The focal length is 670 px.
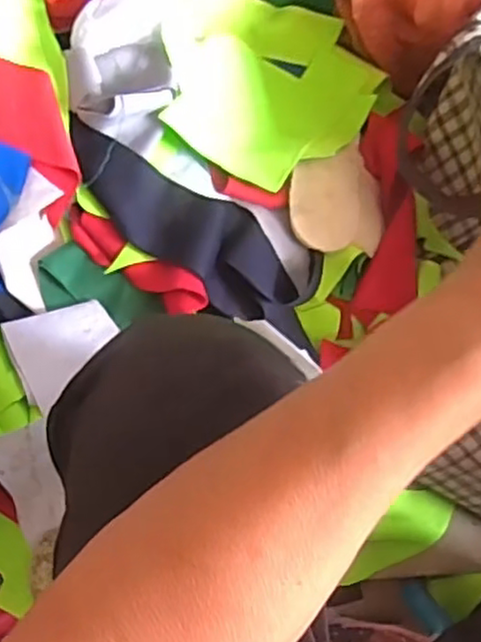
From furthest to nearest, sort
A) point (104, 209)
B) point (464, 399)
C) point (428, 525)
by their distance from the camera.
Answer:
1. point (428, 525)
2. point (104, 209)
3. point (464, 399)

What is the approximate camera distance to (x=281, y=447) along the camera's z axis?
0.198 meters

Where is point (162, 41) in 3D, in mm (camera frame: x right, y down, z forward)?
(-66, -213, 596)

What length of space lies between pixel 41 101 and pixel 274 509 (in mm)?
463

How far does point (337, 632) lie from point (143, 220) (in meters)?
0.368

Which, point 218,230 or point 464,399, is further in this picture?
point 218,230

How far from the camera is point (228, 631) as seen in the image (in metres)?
0.193

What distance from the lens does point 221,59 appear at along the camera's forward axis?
25.08 inches

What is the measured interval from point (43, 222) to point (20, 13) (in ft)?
0.506

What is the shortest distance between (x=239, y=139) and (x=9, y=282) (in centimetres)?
22.9

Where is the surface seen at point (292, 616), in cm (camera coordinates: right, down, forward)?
(1.7, 9.4, 20.2)

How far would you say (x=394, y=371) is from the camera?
19.3cm

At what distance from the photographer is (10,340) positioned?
1.822 feet

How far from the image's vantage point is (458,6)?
2.264 feet

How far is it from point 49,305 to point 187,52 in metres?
0.232

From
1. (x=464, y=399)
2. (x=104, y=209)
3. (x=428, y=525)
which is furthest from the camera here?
(x=428, y=525)

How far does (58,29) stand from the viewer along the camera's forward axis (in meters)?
0.602

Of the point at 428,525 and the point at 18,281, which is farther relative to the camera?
the point at 428,525

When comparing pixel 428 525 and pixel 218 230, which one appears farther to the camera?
pixel 428 525

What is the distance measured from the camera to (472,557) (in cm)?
67.1

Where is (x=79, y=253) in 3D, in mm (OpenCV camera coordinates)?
(-139, -53, 592)

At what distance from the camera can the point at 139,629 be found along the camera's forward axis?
192 millimetres

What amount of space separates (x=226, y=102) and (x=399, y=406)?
0.484 meters
